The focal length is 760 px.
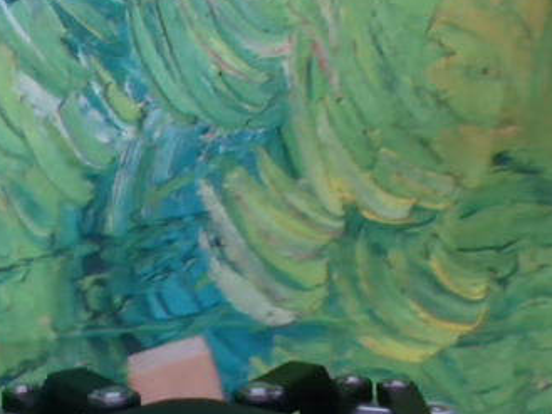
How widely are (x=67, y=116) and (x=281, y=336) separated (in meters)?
0.116

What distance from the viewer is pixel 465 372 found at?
30.4 centimetres

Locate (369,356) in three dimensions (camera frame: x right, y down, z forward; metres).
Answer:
(0.035, 0.057, 0.298)

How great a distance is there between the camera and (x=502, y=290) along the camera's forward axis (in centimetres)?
30.6

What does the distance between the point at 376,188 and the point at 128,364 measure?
0.376 feet

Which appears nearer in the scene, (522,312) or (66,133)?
(66,133)

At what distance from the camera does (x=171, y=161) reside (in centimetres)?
28.4

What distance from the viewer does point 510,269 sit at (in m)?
0.306

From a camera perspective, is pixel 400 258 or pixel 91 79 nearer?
pixel 91 79

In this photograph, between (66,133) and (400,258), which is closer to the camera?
(66,133)

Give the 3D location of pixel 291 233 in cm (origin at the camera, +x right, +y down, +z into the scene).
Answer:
(0.6, 1.0, 29.2)

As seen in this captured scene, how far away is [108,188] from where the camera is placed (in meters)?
0.278

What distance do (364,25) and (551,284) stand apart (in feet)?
0.403

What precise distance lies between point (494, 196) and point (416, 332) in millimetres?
60

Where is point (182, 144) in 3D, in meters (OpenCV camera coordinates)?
(-0.035, -0.023, 0.284)

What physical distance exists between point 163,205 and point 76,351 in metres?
0.063

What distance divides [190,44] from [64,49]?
0.155 feet

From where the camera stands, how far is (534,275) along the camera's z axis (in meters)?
0.308

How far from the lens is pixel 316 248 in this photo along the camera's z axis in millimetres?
294

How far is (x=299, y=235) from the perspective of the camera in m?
0.293

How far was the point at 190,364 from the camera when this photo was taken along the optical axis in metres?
0.260
